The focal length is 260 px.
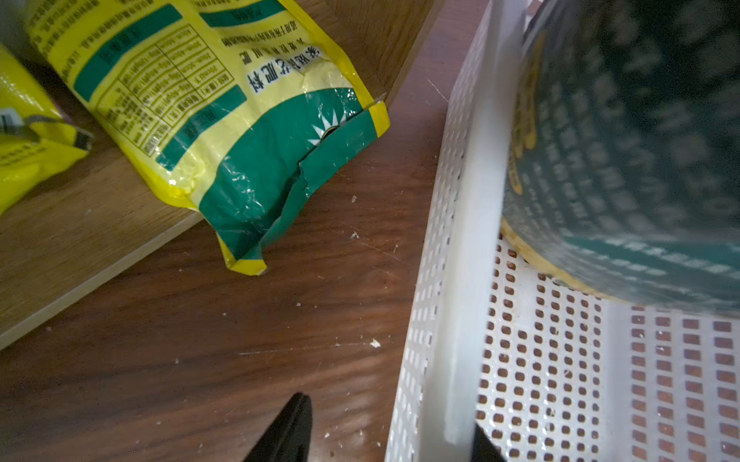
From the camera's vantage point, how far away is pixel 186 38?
104mm

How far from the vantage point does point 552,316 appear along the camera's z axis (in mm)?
198

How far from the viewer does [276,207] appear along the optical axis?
122 millimetres

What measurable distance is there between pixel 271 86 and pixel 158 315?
0.118 meters

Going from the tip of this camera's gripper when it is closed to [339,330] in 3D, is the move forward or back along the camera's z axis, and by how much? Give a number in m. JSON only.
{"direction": "forward", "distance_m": 0.062}

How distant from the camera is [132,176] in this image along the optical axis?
11.8cm

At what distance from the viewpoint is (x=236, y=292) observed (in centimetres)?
14.3

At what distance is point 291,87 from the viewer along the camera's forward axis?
120 mm

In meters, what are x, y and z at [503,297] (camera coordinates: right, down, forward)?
(0.097, 0.037, 0.188)

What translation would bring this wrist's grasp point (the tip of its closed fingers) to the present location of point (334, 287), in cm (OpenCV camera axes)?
(-2.2, -2.4, 6.5)

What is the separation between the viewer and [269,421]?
13.9cm

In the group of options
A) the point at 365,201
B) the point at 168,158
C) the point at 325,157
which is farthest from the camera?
the point at 365,201

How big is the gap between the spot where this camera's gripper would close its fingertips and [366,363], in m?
0.067

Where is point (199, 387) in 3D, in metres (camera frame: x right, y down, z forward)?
(-0.087, 0.069, 0.132)

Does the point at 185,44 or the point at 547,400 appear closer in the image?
the point at 185,44

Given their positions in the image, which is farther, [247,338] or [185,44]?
[247,338]

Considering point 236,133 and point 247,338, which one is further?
point 247,338

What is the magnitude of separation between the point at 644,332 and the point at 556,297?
6.6 cm

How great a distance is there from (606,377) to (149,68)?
0.323 m

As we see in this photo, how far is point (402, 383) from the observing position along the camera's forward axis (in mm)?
156

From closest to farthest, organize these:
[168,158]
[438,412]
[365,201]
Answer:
[438,412]
[168,158]
[365,201]

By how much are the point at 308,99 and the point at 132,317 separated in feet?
0.433

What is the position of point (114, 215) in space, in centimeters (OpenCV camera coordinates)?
(-11.3, -1.2, 11.5)

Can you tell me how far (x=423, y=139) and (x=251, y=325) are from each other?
0.166 meters

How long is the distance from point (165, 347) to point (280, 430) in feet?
0.320

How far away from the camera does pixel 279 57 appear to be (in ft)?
0.386

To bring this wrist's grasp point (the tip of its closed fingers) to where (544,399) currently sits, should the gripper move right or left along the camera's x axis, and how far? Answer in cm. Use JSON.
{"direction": "right", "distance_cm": 12.3}
